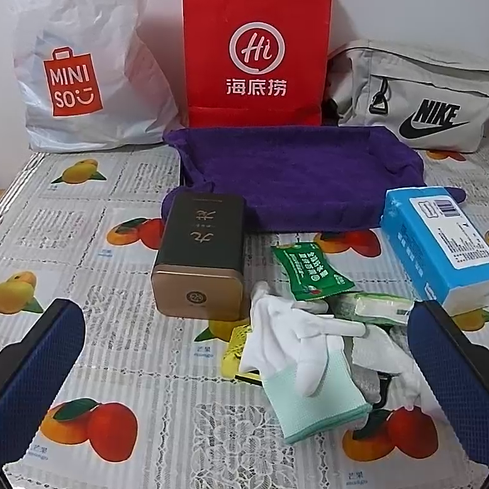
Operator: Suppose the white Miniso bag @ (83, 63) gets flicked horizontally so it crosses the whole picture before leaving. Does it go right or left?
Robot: right
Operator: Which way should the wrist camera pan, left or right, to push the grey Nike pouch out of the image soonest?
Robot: left
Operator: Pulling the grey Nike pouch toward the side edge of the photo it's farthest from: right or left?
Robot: left
